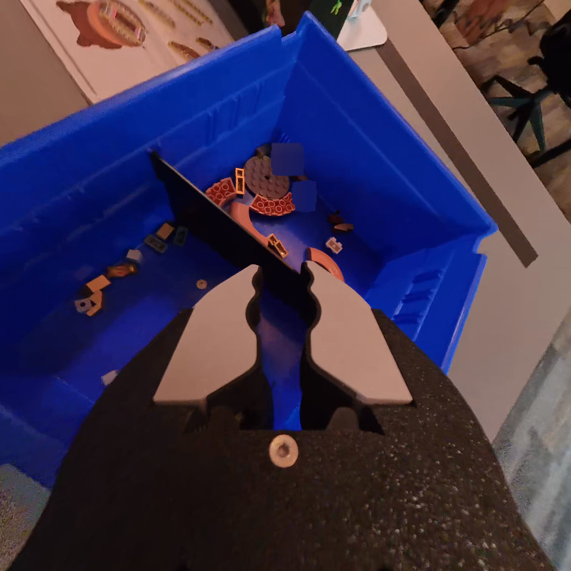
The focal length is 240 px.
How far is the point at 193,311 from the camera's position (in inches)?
3.61

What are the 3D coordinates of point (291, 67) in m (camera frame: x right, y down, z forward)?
(0.004, -0.171, 0.187)

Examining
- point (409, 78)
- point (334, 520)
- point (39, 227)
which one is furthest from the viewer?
point (409, 78)

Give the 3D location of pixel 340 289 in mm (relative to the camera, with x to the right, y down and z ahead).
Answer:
(24, 2, 104)

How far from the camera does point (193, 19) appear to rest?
0.875 ft

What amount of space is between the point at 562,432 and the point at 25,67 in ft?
7.224

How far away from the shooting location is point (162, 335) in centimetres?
8.1

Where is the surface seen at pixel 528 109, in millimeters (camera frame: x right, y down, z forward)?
(1563, -1130, 1542)

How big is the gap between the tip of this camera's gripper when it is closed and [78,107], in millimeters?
237

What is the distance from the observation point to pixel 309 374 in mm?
71

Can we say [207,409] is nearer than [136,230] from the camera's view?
Yes

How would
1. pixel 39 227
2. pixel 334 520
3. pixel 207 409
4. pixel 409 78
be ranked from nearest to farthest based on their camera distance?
pixel 334 520 → pixel 207 409 → pixel 39 227 → pixel 409 78

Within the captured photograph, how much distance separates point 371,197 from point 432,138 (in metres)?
0.232

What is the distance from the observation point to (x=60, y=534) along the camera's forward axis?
42 millimetres

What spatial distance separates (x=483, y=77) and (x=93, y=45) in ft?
8.765

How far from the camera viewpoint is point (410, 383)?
67 millimetres

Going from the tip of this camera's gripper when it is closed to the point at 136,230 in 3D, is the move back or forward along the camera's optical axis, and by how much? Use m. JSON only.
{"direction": "forward", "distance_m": 0.028}

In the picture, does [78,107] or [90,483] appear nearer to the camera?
[90,483]

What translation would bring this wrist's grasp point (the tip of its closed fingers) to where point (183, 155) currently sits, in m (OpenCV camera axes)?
(-0.066, -0.076, 0.015)

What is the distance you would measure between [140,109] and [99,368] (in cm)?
15.7

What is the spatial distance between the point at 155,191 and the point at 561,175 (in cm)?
294.2

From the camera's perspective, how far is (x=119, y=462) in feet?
0.166

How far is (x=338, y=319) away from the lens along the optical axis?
88 mm

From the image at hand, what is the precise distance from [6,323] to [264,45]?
0.222m

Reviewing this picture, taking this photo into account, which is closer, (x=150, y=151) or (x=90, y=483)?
(x=90, y=483)

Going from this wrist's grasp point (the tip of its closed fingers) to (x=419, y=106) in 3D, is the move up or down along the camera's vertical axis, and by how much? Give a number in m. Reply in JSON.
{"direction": "up", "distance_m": 0.264}

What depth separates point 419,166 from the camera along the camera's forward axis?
189 millimetres
